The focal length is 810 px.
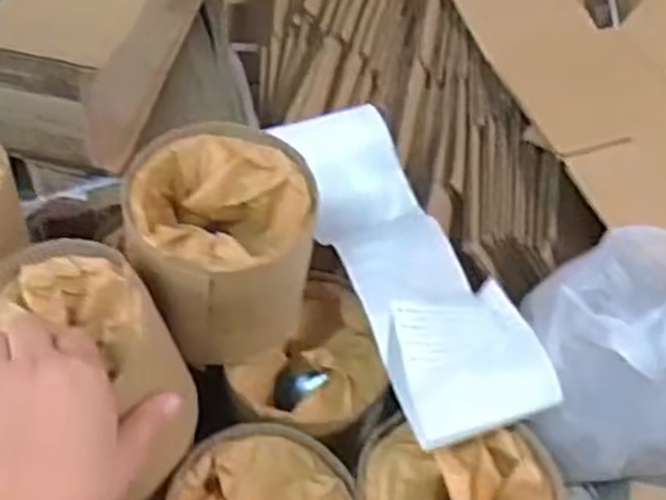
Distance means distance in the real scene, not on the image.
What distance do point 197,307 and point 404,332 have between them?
0.467ft

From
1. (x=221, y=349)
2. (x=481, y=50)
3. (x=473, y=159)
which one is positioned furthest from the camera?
(x=481, y=50)

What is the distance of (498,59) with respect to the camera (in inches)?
28.14

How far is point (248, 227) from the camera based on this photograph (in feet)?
1.74

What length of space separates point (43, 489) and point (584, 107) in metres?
0.51

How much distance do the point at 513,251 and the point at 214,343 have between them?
24.1cm

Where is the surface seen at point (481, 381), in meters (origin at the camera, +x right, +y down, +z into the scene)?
(0.088, 0.080, 0.510)

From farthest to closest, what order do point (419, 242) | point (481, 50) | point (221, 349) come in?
point (481, 50)
point (419, 242)
point (221, 349)

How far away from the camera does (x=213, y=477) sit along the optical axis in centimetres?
50.3

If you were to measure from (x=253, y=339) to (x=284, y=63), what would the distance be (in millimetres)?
323

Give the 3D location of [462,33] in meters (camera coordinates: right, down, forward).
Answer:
(0.115, -0.195, 0.746)

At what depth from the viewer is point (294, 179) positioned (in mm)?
505

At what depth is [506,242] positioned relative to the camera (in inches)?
24.67

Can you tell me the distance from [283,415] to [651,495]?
28.2 centimetres

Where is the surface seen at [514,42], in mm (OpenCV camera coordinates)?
(154, -180, 723)

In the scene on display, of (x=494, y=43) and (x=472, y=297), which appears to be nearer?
(x=472, y=297)

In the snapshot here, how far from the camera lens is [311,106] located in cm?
69.5

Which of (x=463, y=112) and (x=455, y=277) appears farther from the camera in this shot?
(x=463, y=112)

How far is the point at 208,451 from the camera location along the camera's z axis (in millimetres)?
504

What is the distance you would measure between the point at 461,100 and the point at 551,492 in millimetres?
332

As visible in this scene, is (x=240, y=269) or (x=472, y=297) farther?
(x=472, y=297)

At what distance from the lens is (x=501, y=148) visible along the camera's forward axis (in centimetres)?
67.4

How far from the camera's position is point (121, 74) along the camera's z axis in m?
0.58
